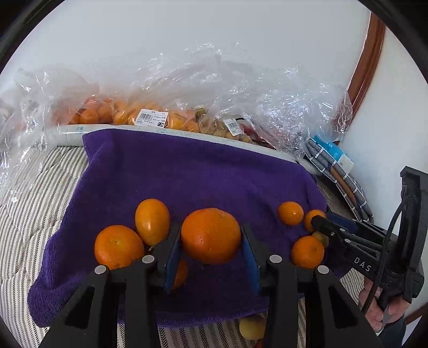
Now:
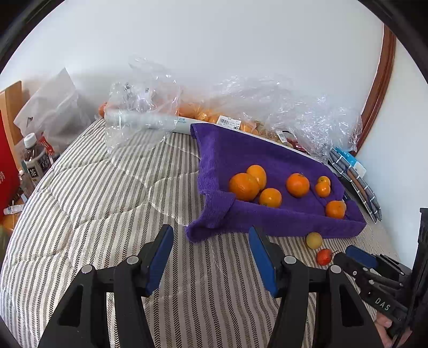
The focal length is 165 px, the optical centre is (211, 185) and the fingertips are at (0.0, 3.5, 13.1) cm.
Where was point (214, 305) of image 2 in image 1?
out of view
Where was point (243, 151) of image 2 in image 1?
[157, 164]
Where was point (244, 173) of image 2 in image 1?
[113, 227]
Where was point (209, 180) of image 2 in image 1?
[47, 256]
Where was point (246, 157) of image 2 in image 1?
[162, 173]
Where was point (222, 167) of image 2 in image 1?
[98, 209]
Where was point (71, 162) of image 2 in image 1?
out of view
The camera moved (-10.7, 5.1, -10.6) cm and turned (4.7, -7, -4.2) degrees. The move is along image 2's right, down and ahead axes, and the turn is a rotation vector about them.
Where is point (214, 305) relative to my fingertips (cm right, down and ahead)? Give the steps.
In image 1: out of view, so can't triangulate
Depth ≈ 11.5 cm
Right of the camera ≈ 0.3 cm
Down from the camera ≈ 10.3 cm
Offset = (right, down, depth) − fingertips = (0.3, 10.3, 11.5) − (0.0, 3.5, 13.1) = (0.3, 6.8, -1.6) cm
If I closed now, would that point be between the fingertips? no
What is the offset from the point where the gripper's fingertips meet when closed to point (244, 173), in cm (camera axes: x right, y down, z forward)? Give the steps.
In image 1: (113, 227)
Lens distortion: too large to triangulate
Depth ≈ 21.5 cm
Right of the camera = (x − centre x) × depth / focal length = (244 − 211) × 21.5 / 165 = 4.3 cm
Down from the camera = (y − centre y) × depth / focal length = (173 − 185) × 21.5 / 165 = -1.6 cm
Offset = (right, down, depth) − fingertips = (4.3, -1.6, 21.5) − (0.0, 3.5, 13.1) = (4.3, -5.1, 8.4) cm
If I closed now, would that point be between the fingertips? no
